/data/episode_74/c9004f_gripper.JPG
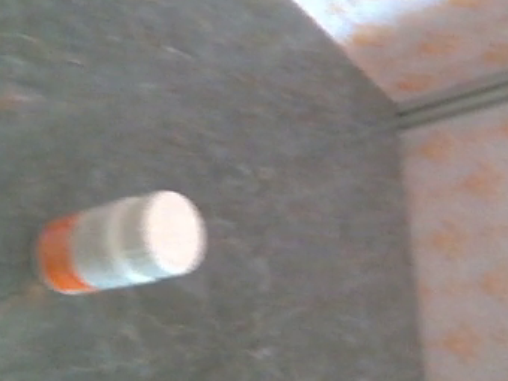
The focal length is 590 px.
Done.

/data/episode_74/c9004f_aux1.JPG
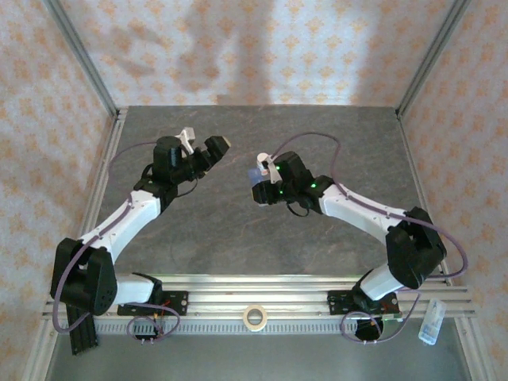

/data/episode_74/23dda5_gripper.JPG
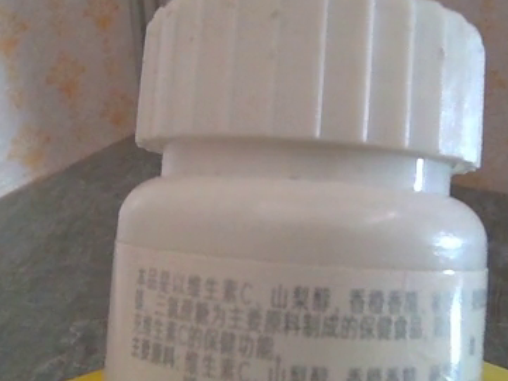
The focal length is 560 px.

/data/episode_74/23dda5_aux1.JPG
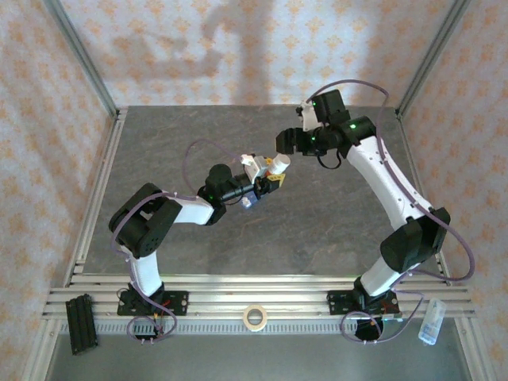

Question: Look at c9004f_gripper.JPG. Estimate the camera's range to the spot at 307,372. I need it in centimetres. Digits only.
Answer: 50.9

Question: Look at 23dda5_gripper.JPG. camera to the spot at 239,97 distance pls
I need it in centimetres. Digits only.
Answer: 5.2

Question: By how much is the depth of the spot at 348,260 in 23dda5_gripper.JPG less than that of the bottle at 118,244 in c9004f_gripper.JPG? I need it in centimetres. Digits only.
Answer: 23.2

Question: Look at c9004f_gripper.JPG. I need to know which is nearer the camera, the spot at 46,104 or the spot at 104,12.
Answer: spot at 46,104

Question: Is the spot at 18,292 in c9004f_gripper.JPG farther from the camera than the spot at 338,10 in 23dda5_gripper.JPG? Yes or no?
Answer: yes

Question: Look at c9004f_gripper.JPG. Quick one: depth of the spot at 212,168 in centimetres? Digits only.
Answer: 46.2

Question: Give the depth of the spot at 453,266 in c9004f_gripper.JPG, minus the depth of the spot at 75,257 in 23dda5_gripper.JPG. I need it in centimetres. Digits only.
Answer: 32.1

